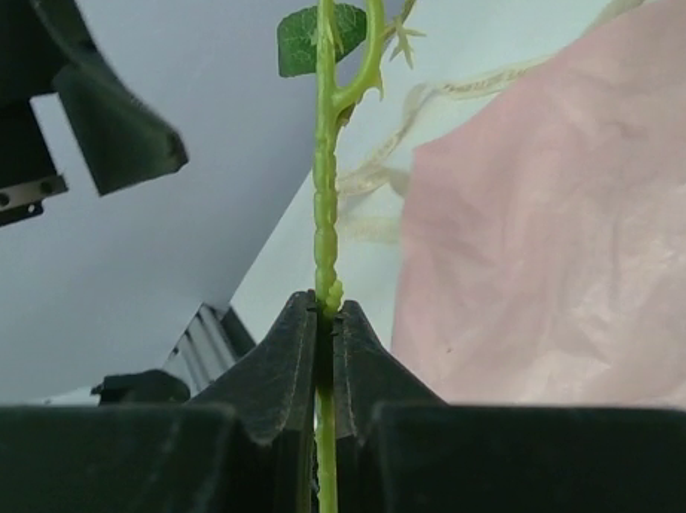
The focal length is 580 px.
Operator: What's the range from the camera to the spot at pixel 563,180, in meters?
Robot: The spot at pixel 563,180 sits about 0.387 meters away.
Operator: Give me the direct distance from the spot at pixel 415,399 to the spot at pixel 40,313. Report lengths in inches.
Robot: Best guess: 29.7 inches.
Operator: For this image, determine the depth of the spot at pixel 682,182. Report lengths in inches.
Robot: About 13.0 inches.
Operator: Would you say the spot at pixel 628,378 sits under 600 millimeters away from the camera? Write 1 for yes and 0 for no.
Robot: 1
